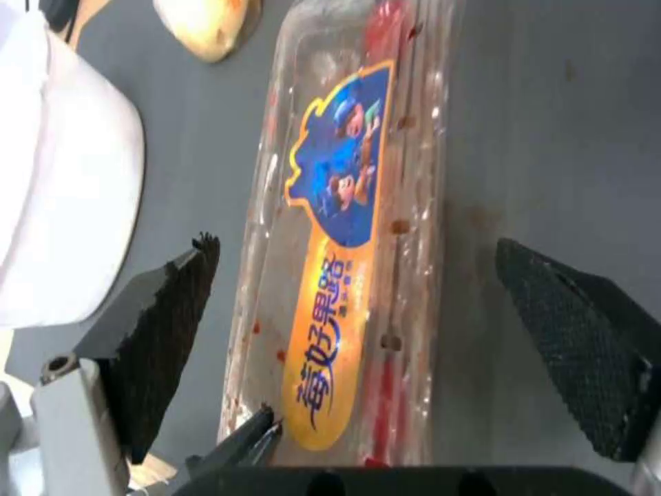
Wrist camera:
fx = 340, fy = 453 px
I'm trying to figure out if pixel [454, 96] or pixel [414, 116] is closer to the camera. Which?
Looks like pixel [414, 116].
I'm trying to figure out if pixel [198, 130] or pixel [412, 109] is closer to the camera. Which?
Looks like pixel [412, 109].
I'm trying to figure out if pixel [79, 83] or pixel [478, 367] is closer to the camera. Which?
Looks like pixel [478, 367].
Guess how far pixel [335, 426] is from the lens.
Approximately 131 millimetres.
